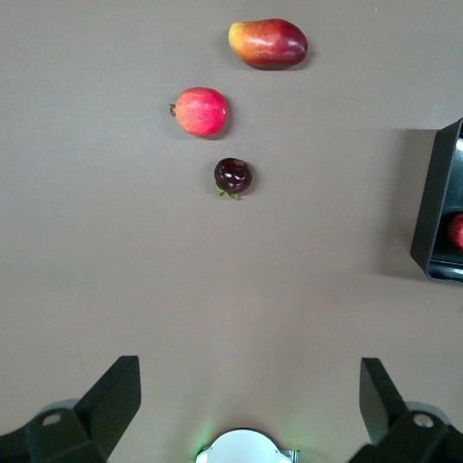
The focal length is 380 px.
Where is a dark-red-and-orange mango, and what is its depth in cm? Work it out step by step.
Location: (268, 43)
Edges: (229, 47), (307, 41)
Size in the image = sqrt((307 - 229)**2 + (47 - 41)**2) = 78 px
Actual size ~ 11.9 cm
Depth = focal length * actual size / size in the image = 380 * 11.9 / 78 = 58.0 cm
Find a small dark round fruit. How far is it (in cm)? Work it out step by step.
Location: (232, 176)
Edges: (214, 177), (252, 177)
Size in the image = 252 - 214 = 38 px
Actual size ~ 6.0 cm
Depth = focal length * actual size / size in the image = 380 * 6.0 / 38 = 60.0 cm
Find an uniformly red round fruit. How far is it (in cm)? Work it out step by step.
Location: (200, 111)
Edges: (182, 92), (220, 130)
Size in the image = sqrt((220 - 182)**2 + (130 - 92)**2) = 54 px
Actual size ~ 7.8 cm
Depth = focal length * actual size / size in the image = 380 * 7.8 / 54 = 54.9 cm
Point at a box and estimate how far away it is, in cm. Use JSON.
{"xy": [429, 207], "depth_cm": 58.8}
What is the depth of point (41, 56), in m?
0.614
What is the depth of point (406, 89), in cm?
60.8
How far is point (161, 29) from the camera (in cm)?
60.1
